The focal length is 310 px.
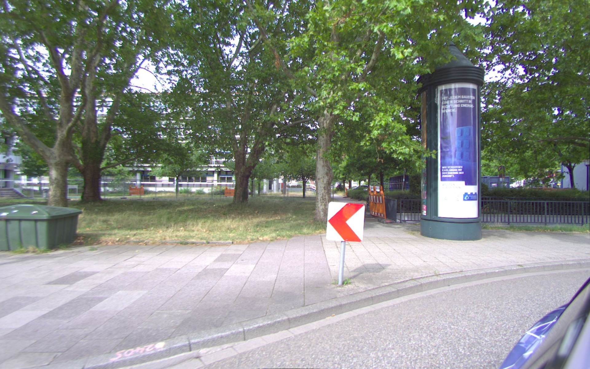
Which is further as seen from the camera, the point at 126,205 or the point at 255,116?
the point at 126,205

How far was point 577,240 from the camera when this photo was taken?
7.67m

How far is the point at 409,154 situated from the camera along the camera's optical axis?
7188 millimetres

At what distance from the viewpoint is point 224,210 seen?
16335 millimetres

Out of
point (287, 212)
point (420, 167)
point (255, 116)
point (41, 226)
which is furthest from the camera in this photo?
point (287, 212)

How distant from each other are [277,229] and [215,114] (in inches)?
288

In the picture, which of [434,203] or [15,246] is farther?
[434,203]

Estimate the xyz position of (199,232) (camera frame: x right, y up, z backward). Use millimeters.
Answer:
(-2432, -1310, -8113)

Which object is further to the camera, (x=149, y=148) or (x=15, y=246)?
(x=149, y=148)

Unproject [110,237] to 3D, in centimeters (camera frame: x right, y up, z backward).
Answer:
(-415, -125, -700)

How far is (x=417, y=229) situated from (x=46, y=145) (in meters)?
13.2

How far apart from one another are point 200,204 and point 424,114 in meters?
16.1

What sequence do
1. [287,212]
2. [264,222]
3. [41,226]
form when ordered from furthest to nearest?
[287,212] > [264,222] > [41,226]

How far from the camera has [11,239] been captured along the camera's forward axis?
6.13 meters

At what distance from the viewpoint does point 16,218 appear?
239 inches

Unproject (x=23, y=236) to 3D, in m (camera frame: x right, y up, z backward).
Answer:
(-5.38, -1.06, -6.13)

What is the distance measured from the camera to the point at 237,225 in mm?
9475

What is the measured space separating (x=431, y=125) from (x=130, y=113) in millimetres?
21508

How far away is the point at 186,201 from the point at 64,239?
1665 cm

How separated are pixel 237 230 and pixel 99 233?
132 inches

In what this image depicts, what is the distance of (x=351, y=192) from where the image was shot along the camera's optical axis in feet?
129

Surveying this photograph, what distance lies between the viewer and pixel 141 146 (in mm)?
23417

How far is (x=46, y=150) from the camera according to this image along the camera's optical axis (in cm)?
1103
